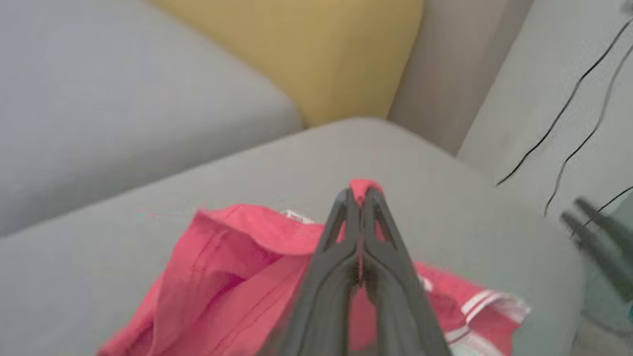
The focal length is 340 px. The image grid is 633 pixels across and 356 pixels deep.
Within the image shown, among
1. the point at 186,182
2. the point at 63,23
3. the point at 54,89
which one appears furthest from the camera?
the point at 63,23

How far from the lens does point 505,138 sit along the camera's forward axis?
3.191ft

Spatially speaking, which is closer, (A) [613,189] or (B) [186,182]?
(B) [186,182]

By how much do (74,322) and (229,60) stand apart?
2.150 ft

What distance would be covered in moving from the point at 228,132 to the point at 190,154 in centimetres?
8.3

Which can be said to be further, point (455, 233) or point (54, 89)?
point (54, 89)

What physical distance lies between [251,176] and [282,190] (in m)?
0.050

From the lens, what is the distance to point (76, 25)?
765mm

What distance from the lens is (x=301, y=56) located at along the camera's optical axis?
0.747m

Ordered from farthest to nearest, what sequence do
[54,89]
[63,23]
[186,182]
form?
[63,23] > [54,89] > [186,182]

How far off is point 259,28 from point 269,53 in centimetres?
6.2

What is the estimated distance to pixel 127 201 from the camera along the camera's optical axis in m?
0.405

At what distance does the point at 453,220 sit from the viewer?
1.605 feet

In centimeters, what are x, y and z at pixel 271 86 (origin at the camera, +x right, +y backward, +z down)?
(-9.9, -77.0, -20.5)

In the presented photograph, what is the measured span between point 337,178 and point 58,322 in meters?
0.341

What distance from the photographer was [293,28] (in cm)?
73.4

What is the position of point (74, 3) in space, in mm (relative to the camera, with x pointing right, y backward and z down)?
(-585, -863, -423)

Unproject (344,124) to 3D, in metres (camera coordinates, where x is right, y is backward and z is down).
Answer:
(0.055, -0.654, -0.104)

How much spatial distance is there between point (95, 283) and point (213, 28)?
29.87 inches

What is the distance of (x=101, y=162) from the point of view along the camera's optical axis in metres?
0.540

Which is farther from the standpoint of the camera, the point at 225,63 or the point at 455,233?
the point at 225,63

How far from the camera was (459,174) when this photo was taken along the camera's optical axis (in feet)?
1.980

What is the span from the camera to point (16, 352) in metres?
0.266
